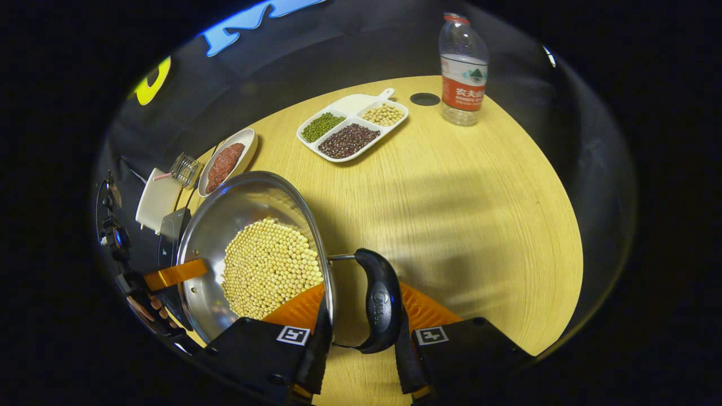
I'm trying to tell which is farther from the camera, pixel [378, 106] or pixel [223, 132]. pixel [223, 132]
Estimate the distance between the camera and pixel [272, 195]. In centimetres, please. 18.6 cm
depth of pixel [374, 185]
In centimetres, please. 20.5 cm
distance from camera to pixel [220, 265] in centimetres? 20.6 cm
What's the z-distance of pixel [433, 217] from the camera in centimetres? 16.8 cm
distance from camera to pixel [259, 302] in centimetres? 16.8 cm
Please give distance of pixel [223, 132] from pixel [259, 302]. In centimetres, please. 60.5 cm
